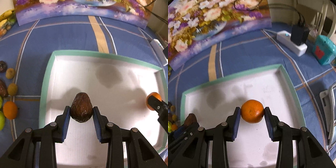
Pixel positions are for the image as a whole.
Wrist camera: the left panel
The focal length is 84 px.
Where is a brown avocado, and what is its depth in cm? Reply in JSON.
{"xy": [81, 108], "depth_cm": 9.9}
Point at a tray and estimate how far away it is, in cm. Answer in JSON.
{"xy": [46, 77], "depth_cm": 12.7}
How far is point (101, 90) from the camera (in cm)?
15.0
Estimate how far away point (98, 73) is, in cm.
16.0
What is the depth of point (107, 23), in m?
0.22
